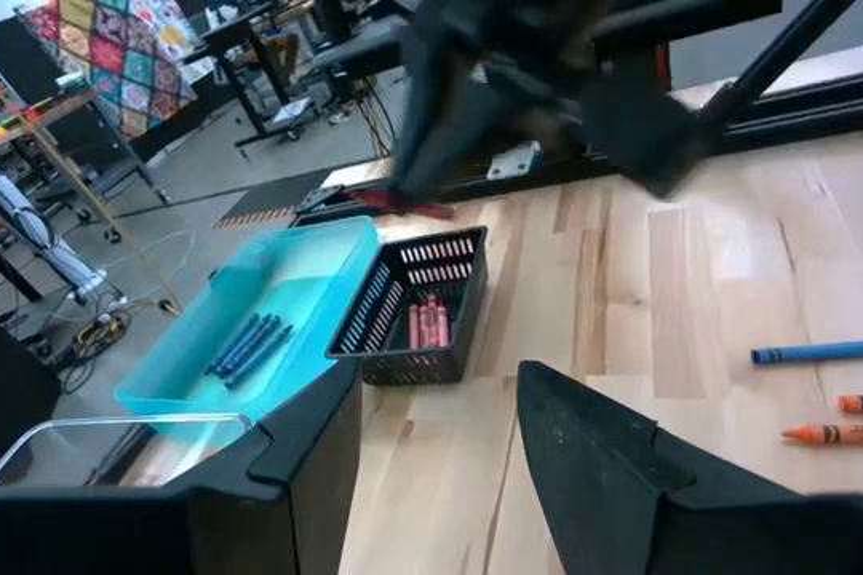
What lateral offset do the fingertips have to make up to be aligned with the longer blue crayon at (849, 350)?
right: 0.257 meters
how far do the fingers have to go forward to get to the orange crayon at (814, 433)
0.136 meters
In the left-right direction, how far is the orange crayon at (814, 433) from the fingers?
right: 0.214 meters
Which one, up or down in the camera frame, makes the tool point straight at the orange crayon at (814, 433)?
down
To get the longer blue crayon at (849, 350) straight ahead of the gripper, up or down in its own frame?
down
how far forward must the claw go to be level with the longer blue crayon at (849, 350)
0.176 meters
